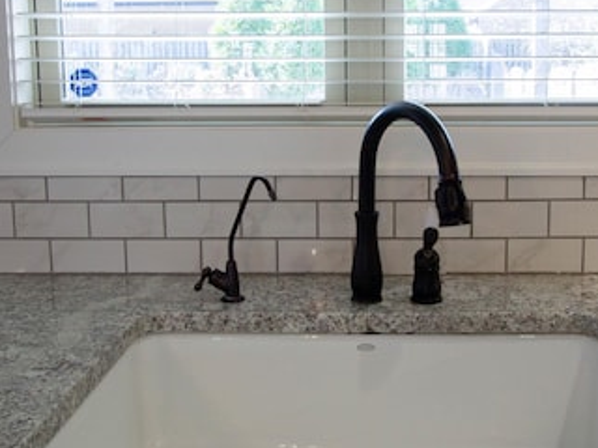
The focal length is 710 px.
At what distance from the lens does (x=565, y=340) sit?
1166 mm

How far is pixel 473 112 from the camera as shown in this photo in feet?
4.50

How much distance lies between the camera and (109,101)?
1.48m

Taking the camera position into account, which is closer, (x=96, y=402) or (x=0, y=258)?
(x=96, y=402)

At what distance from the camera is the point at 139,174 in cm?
142

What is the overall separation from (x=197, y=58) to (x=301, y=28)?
217mm

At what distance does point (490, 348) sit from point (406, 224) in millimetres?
315

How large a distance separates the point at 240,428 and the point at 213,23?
2.50 ft

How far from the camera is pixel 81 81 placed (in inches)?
57.6

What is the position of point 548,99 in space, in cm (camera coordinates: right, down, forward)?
(50, -25, 138)

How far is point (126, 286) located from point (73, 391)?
0.45m

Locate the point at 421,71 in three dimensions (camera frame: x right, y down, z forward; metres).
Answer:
(0.24, -0.30, 1.39)

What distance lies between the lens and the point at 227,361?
1.22m

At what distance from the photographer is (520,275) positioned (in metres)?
1.38

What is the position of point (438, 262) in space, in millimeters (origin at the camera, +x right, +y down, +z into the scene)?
(243, 66, 1236)

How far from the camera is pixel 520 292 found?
1.28 meters

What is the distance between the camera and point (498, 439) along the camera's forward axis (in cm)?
118

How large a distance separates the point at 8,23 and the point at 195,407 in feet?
2.65

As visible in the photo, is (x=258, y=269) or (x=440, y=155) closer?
(x=440, y=155)

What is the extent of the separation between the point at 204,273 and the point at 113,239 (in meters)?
0.27
